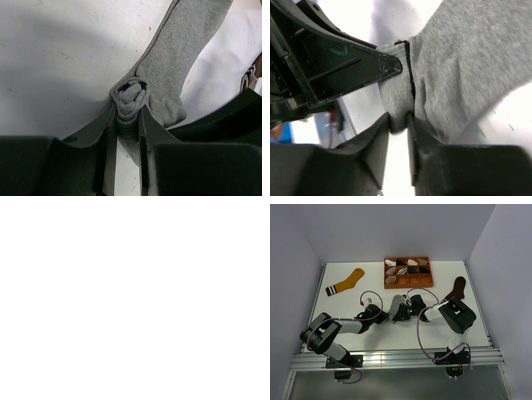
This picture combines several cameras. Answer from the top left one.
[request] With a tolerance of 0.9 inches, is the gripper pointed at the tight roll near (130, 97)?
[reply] Yes
